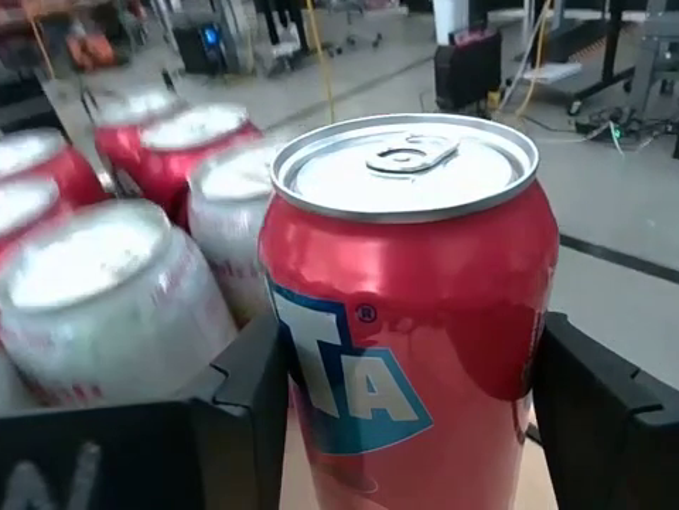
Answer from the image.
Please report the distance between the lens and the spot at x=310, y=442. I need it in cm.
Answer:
10
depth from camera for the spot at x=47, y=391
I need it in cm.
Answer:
15
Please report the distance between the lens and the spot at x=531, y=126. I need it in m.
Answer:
2.57
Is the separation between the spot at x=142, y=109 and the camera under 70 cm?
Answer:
Yes.
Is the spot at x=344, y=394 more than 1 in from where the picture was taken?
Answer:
Yes.
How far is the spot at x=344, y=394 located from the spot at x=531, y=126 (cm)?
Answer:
283
